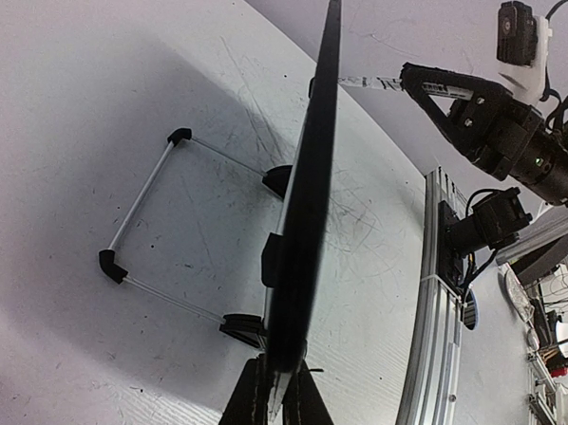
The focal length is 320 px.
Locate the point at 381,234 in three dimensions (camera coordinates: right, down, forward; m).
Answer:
(0.133, 0.031, 0.428)

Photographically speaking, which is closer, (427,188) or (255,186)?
(255,186)

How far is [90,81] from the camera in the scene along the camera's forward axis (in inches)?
9.97

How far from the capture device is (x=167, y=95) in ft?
1.00

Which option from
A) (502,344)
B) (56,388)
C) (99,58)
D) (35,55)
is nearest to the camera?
(56,388)

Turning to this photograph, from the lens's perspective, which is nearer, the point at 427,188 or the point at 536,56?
the point at 536,56

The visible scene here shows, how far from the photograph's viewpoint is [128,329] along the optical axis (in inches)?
7.48

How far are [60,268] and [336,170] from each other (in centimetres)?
34.9

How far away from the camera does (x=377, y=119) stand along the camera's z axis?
0.62 metres

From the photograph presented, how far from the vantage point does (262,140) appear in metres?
0.36

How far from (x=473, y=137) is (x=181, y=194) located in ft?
0.81

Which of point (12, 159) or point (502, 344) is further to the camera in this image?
point (502, 344)

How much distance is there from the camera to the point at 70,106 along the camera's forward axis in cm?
23.0

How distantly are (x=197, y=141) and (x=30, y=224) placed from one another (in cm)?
17.4

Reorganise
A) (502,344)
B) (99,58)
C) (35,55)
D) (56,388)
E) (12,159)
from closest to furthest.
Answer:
(56,388), (12,159), (35,55), (99,58), (502,344)

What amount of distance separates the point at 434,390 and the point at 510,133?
12.25 inches

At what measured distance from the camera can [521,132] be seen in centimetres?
19.1

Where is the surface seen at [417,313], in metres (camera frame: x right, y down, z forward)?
(0.183, 0.139, 0.403)

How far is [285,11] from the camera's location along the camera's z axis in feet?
1.81

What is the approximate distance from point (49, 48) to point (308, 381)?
35.5 centimetres

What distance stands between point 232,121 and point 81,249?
0.22 m

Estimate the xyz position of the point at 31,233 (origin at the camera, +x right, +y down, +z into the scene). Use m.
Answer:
(-0.171, 0.016, 0.173)

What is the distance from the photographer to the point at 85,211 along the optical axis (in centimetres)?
20.5
